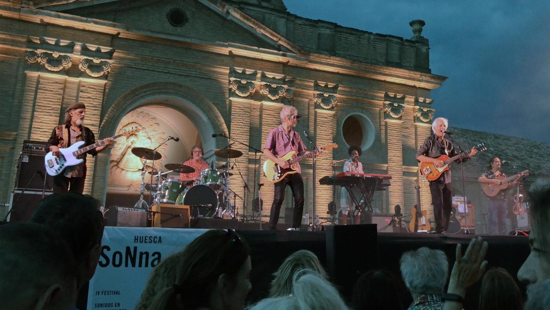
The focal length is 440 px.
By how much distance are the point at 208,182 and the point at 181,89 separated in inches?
208

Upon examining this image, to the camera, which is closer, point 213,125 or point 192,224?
point 192,224

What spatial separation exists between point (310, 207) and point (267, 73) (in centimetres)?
556

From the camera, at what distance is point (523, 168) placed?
27969 mm

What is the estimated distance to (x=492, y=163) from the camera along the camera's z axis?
12148mm

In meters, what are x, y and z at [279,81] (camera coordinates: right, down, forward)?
(0.19, -2.94, 17.70)

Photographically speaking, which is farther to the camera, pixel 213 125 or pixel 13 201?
pixel 213 125

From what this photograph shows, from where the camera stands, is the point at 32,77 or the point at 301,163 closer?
the point at 32,77

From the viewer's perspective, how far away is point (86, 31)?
1553cm

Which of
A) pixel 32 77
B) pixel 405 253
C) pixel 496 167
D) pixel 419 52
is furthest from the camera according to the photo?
pixel 419 52

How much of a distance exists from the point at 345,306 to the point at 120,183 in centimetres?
1883

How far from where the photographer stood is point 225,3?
16984 mm

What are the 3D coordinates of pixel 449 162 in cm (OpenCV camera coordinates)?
(338, 14, 852)

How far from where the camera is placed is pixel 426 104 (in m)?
20.2

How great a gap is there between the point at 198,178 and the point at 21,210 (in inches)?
204

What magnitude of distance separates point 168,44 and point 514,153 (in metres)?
25.9

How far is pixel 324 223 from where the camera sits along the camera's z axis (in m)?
17.2

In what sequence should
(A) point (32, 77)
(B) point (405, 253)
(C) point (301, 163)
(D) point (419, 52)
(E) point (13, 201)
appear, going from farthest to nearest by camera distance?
(D) point (419, 52), (C) point (301, 163), (A) point (32, 77), (E) point (13, 201), (B) point (405, 253)

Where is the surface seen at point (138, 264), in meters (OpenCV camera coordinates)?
(-1.60, 1.28, 5.14)

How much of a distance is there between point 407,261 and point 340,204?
1340 centimetres

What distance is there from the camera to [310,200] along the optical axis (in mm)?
17000

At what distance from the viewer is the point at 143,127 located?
1978cm

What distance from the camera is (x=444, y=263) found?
3932mm
